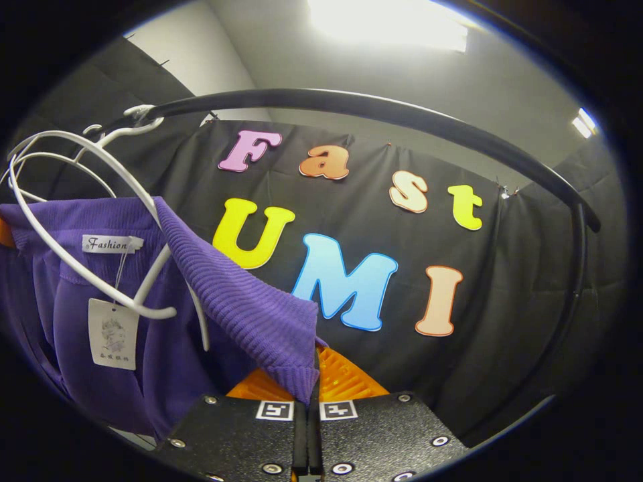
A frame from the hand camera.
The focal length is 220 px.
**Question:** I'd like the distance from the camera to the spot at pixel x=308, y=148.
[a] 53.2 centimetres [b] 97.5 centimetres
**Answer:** [b]

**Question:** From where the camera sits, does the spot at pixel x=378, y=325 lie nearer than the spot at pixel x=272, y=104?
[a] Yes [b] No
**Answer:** [b]

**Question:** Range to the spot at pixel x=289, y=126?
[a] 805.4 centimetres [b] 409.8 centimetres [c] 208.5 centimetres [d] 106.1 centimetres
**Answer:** [d]

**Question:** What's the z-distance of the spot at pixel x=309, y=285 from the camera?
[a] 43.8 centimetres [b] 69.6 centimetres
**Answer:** [b]

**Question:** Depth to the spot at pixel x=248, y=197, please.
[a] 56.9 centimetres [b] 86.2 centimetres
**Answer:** [b]

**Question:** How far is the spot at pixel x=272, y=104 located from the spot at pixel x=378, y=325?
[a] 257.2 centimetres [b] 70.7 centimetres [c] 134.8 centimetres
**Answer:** [b]

